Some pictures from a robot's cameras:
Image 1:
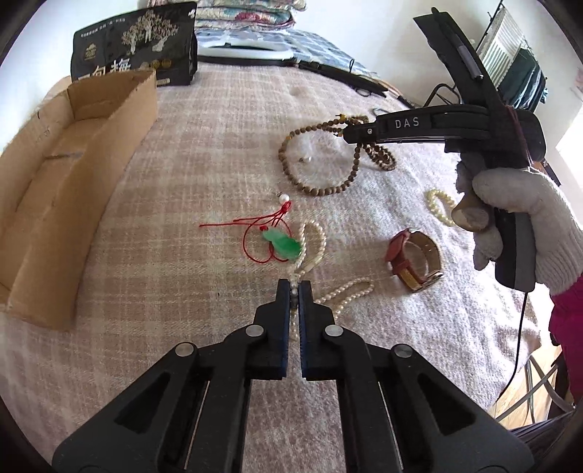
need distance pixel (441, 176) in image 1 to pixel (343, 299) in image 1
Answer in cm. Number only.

28.0

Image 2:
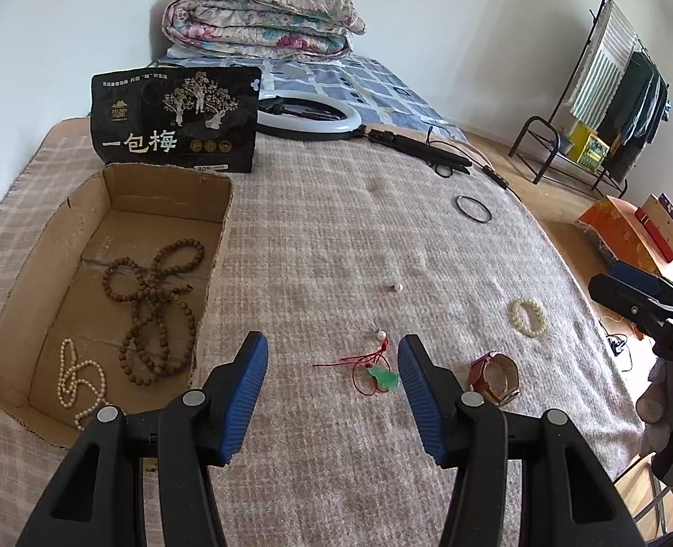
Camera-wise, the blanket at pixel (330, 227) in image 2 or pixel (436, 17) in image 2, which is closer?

blanket at pixel (330, 227) in image 2

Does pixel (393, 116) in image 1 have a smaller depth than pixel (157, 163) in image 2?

yes

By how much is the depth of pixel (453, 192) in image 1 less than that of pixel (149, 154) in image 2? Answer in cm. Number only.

4.4

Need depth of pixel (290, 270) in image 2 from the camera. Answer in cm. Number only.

30.2

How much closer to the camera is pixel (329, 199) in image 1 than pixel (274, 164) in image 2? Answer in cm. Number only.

21.5

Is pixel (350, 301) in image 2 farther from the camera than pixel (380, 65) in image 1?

no

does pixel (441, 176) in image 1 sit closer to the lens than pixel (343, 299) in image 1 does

no

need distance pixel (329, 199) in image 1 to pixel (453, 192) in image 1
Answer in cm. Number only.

23.6

